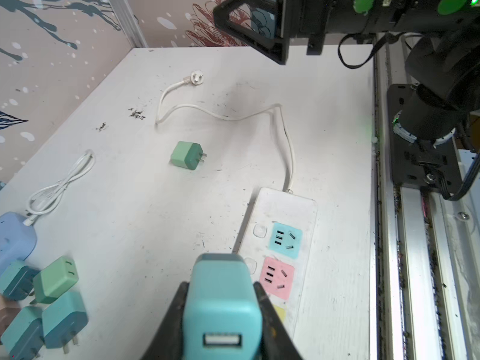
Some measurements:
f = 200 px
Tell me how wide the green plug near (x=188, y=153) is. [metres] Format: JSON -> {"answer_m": 0.052}
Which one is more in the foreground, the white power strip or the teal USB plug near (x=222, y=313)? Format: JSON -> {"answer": "teal USB plug"}
